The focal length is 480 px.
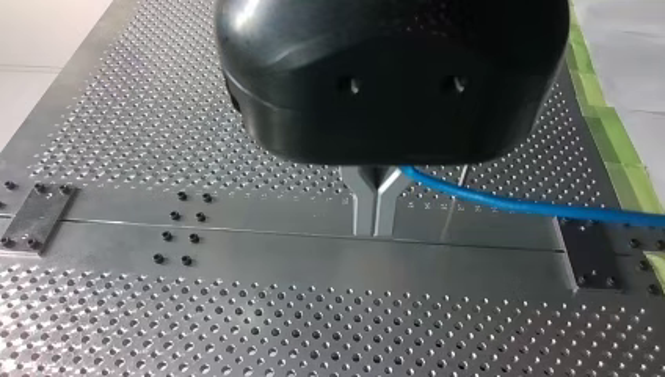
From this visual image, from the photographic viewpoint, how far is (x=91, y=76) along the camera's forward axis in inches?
28.67

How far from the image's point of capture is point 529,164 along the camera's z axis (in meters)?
0.624

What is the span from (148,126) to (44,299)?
0.268m

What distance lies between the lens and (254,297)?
491 mm

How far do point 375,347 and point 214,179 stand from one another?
0.289 m

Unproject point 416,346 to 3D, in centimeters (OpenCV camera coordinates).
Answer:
(7.6, 13.8, 46.1)

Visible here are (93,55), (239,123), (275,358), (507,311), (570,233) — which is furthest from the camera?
(93,55)

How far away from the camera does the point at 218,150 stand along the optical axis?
63.2cm

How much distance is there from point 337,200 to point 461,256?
159mm

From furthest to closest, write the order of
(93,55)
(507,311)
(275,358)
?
(93,55), (507,311), (275,358)

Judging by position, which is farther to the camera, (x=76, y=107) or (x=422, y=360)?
(x=76, y=107)

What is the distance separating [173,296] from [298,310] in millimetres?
131

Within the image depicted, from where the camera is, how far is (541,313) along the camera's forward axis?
0.486 m

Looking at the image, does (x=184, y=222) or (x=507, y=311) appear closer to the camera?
(x=507, y=311)

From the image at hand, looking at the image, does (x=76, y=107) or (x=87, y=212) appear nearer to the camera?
(x=87, y=212)

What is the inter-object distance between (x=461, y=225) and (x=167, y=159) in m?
0.380

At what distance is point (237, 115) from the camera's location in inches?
26.70

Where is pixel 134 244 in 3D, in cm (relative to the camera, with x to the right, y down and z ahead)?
(-22.6, 4.5, 53.1)

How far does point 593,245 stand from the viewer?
21.13 inches

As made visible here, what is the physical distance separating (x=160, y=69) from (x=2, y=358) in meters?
0.463

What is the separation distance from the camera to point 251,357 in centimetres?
45.0

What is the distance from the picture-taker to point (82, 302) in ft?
1.592

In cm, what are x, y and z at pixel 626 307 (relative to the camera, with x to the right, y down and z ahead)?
(29.7, 10.7, 49.2)
